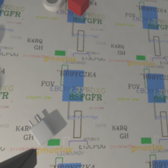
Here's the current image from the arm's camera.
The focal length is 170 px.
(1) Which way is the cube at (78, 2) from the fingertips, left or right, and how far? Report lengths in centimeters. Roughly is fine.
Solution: Should be 7 cm to the left.
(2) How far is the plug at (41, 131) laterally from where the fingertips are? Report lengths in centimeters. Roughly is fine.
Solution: 14 cm to the left.
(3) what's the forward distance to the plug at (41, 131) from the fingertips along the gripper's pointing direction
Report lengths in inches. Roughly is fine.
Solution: 9 in forward.
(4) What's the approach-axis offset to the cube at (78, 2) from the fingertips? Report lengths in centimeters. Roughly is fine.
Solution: 34 cm more.
